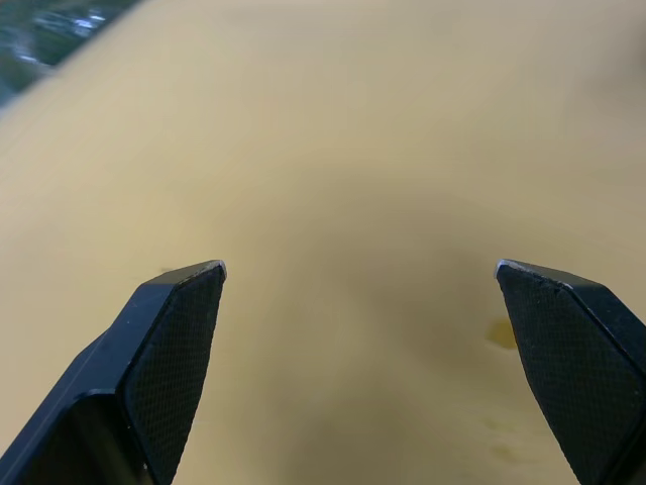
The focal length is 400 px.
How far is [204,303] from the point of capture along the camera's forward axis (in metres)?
0.089

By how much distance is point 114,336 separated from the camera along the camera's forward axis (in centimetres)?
6.3

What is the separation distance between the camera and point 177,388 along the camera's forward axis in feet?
0.236

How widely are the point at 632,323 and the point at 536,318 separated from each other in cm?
2.2

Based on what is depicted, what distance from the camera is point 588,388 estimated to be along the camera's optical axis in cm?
6.8

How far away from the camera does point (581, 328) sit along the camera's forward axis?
69 millimetres

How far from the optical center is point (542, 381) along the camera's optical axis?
8.3 centimetres

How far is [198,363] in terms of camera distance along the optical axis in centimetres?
8.4

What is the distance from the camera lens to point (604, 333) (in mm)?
64

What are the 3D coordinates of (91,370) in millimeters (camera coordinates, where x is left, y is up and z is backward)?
(33, -19, -58)

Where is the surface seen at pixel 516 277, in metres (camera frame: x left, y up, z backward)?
(-0.046, -0.009, -0.095)

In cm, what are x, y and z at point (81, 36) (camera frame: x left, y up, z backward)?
(18.7, 15.8, -31.4)

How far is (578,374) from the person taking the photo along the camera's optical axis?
7.1cm
